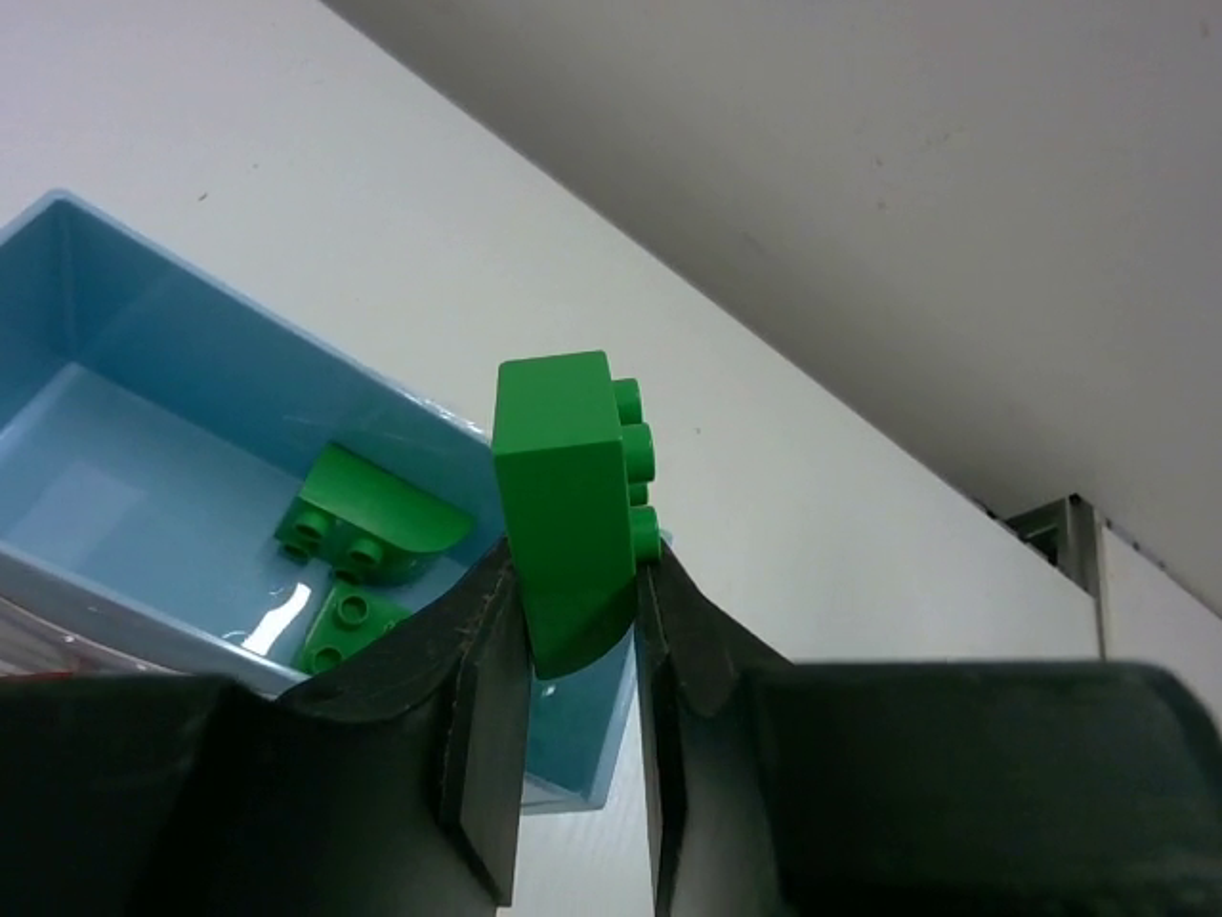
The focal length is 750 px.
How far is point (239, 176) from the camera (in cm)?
27.0
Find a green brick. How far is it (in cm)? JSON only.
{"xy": [560, 470], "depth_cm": 11.1}
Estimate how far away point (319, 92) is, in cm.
30.7
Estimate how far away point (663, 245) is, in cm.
42.7
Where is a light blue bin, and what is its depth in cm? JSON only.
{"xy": [134, 270], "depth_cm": 17.4}
